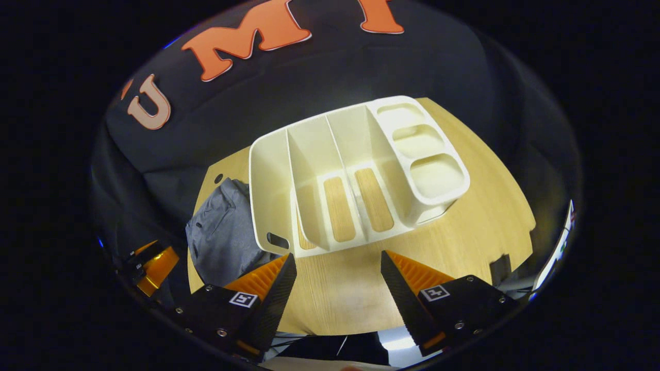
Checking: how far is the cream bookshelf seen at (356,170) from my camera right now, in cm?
41.6

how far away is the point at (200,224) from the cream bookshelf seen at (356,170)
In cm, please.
53.4

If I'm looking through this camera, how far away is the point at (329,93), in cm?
49.0

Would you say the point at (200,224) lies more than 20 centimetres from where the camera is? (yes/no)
Yes

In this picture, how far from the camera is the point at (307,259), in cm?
32.7

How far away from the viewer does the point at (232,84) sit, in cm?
34.6

